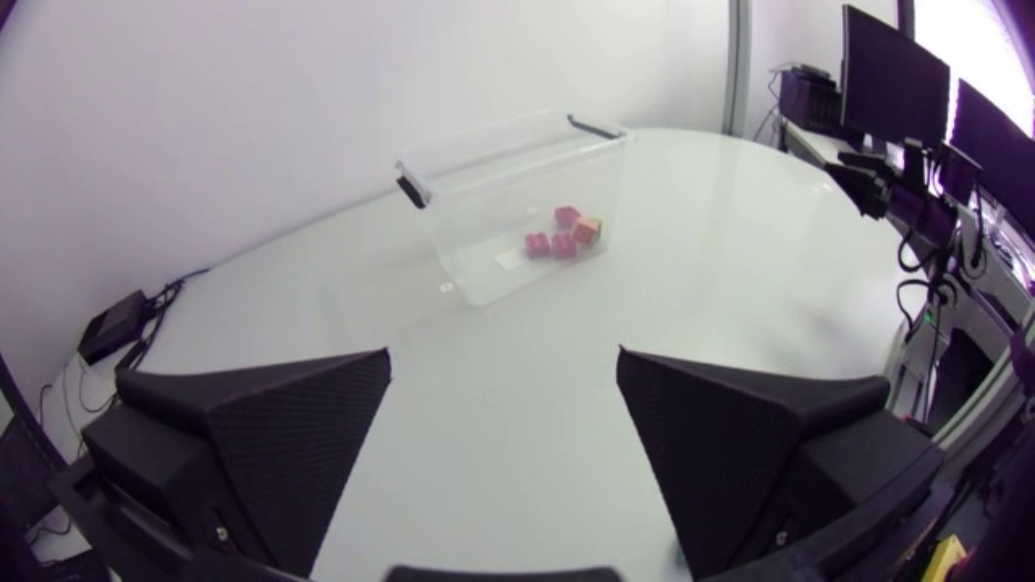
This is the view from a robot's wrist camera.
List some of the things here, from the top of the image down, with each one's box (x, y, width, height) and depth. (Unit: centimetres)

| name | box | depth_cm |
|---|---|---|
| clear plastic box | [398, 112, 234, 194] | 39.5 |
| red cube | [555, 207, 26, 23] | 44.9 |
| red cube | [572, 218, 30, 26] | 48.5 |
| red cube | [526, 233, 25, 26] | 45.6 |
| red cube | [551, 233, 26, 26] | 47.9 |

